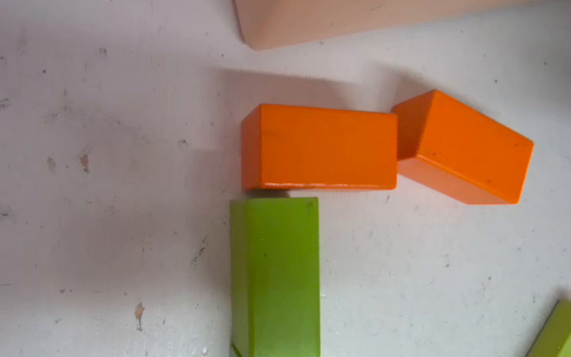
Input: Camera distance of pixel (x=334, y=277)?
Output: Approximately 17.9 cm
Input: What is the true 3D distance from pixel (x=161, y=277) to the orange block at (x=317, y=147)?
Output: Approximately 8.1 cm
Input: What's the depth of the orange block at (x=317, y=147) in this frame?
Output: Approximately 14.8 cm
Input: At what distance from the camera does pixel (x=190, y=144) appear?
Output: Approximately 15.9 cm
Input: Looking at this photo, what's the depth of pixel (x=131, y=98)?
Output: Approximately 15.1 cm
